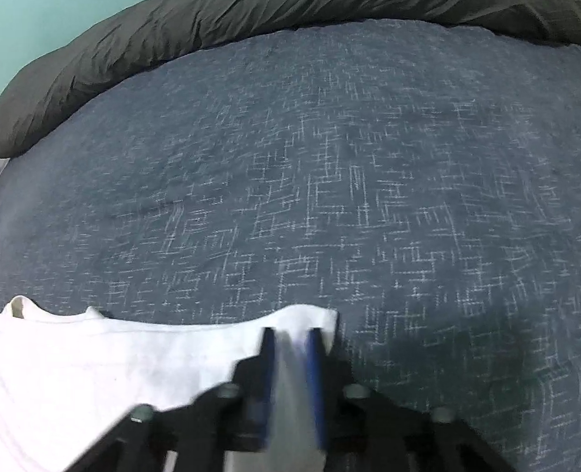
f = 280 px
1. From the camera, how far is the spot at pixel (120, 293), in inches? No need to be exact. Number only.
7
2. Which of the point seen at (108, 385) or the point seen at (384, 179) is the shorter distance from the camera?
point seen at (108, 385)
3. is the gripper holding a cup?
no, no cup in view
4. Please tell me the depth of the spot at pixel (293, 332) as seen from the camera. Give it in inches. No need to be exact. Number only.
5
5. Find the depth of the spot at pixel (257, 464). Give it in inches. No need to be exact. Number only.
3
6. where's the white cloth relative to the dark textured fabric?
The white cloth is lying on the dark textured fabric.
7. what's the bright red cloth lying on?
no red cloth, it's white
